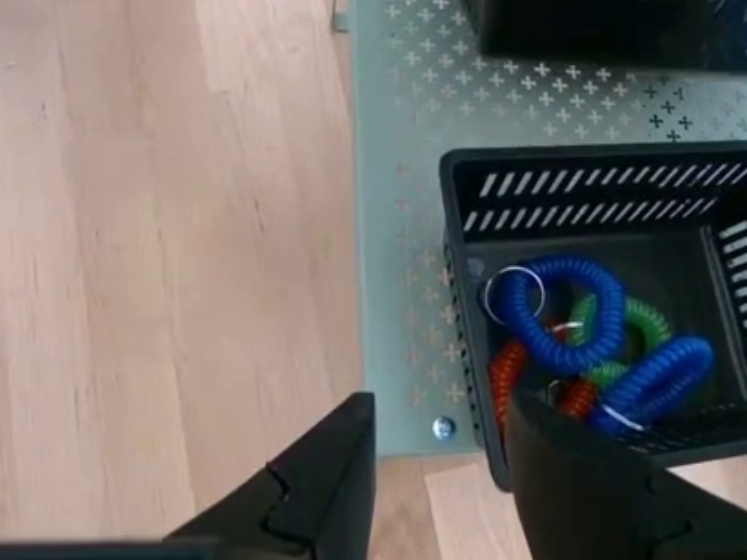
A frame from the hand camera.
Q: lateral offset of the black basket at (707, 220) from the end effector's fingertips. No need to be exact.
Right 132 mm.
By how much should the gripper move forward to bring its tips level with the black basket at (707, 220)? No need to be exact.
Roughly 170 mm.
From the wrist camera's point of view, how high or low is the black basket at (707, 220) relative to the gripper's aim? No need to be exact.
Up 4 mm.
